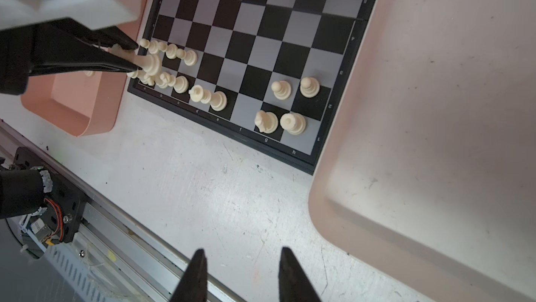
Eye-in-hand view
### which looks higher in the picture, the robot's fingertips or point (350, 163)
In the picture, point (350, 163) appears higher than the robot's fingertips.

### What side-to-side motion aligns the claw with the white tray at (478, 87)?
To be in line with the white tray at (478, 87), the fingertips should slide 0.173 m right.

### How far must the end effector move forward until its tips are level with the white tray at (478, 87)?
The forward distance from the fingertips along the tool axis to the white tray at (478, 87) is 0.108 m.

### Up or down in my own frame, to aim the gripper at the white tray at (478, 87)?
For pointing at the white tray at (478, 87), the required vertical shift in gripper coordinates is up.

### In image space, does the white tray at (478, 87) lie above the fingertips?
Yes.

